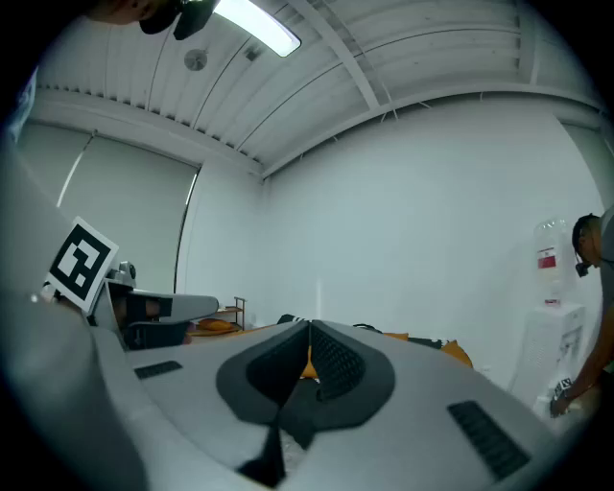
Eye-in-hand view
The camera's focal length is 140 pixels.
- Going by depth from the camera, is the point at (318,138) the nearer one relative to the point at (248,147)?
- yes
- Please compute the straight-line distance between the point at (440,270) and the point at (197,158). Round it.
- around 304 cm
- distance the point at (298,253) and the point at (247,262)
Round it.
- around 89 cm
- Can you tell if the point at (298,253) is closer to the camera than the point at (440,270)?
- no
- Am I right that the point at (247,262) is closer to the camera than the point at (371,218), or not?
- no
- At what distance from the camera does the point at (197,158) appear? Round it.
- around 161 cm
